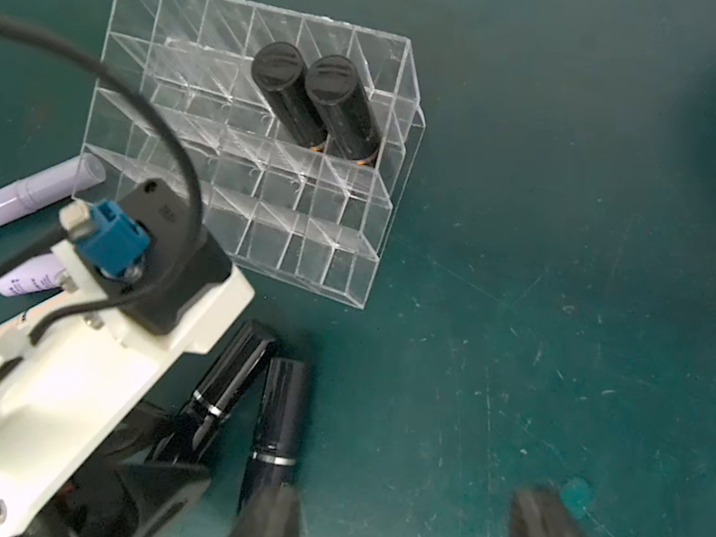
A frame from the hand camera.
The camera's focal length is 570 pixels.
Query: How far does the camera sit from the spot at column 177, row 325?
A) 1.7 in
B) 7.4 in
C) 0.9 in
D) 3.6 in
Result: B
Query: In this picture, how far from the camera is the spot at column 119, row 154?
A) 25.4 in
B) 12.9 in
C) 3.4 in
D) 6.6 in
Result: B
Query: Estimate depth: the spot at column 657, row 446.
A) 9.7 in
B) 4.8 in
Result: A
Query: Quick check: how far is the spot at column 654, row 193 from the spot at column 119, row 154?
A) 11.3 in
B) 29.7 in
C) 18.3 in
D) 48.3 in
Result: A
